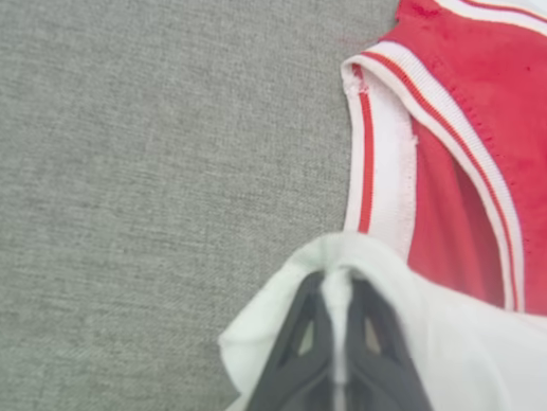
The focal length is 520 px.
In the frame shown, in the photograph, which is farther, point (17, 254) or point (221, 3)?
point (221, 3)

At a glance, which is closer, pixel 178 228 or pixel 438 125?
pixel 178 228

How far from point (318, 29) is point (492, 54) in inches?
2.90

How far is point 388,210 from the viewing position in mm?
171

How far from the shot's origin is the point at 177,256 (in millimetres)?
153

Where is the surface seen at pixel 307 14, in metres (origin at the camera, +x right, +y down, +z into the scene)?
(0.015, -0.080, 0.223)

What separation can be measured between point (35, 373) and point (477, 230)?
5.36 inches

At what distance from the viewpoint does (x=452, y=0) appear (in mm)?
227

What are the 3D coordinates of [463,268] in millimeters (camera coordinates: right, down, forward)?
(62, 20, 162)

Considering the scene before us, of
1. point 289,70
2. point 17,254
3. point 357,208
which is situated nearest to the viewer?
point 17,254

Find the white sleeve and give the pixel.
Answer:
(488, 382)

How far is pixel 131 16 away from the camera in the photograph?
20.1 cm

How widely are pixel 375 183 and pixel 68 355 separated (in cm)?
10.5

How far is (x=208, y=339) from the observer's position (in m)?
0.142

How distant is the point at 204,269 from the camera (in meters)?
0.153

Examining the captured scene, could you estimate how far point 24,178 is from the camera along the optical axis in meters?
0.157

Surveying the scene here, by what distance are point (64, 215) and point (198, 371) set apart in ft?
0.187

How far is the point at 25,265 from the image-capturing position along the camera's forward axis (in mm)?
144
